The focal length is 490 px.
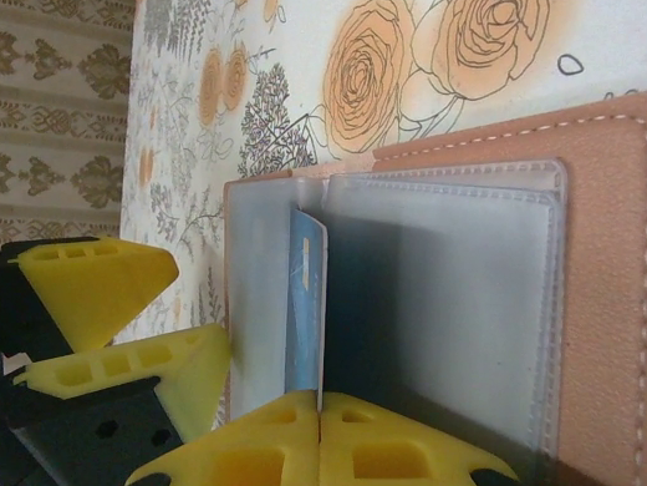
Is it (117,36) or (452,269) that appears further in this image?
(117,36)

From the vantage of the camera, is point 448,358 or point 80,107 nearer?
point 448,358

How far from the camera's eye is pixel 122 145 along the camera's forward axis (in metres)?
0.626

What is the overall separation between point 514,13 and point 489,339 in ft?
0.181

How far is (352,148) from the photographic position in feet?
0.411

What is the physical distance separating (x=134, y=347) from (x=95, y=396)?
23mm

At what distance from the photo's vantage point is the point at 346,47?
130 mm

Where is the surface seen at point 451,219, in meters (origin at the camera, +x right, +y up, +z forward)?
(0.023, 0.004, 0.087)

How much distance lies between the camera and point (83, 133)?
1.976ft

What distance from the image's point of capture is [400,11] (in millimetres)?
110

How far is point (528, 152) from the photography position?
7.3cm

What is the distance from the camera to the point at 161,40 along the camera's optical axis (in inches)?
14.97

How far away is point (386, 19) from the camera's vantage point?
0.114 meters

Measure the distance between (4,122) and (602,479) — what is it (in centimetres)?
67.0

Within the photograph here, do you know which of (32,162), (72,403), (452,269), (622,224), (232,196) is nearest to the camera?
(622,224)

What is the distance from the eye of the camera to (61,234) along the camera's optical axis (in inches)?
23.98

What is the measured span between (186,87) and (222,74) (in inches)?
3.06

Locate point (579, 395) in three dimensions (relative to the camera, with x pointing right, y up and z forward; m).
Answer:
(0.034, -0.021, 0.066)

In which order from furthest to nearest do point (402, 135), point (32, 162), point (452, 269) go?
point (32, 162) > point (402, 135) > point (452, 269)

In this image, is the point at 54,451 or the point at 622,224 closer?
the point at 622,224

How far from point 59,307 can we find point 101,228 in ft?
1.525

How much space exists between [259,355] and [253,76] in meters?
0.109

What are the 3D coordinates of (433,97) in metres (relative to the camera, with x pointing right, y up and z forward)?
(0.023, 0.030, 0.099)
